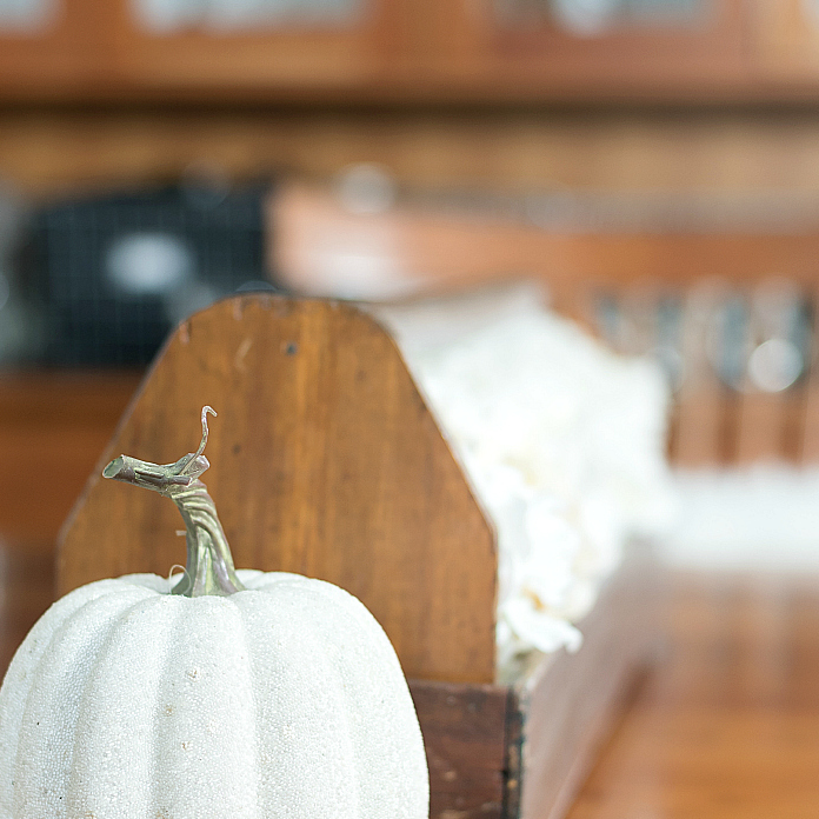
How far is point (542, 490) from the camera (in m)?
0.651
